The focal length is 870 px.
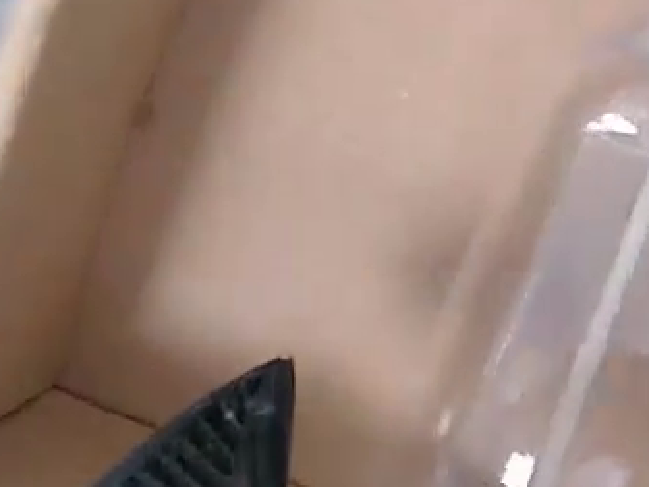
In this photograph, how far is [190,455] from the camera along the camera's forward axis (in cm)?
11.2

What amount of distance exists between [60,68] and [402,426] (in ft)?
0.295

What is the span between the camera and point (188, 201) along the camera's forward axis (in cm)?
16.8

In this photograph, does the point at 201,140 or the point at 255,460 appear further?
the point at 201,140

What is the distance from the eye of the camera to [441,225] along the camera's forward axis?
0.536ft

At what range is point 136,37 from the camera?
14.8 centimetres

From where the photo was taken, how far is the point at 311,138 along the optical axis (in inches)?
6.44

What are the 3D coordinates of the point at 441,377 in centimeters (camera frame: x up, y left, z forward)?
(-2.6, -2.3, 16.7)

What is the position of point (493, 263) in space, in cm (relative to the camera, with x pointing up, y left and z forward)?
(-0.4, -3.2, 16.3)

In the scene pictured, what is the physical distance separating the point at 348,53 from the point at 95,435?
0.085 metres

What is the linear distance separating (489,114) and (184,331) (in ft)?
0.234

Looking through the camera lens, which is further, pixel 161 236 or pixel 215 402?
pixel 161 236

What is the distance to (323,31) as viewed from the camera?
161mm

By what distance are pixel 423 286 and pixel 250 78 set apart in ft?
0.167

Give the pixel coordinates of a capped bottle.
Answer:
(605, 290)

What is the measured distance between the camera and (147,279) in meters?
0.170

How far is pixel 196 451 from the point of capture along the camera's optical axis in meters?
0.114
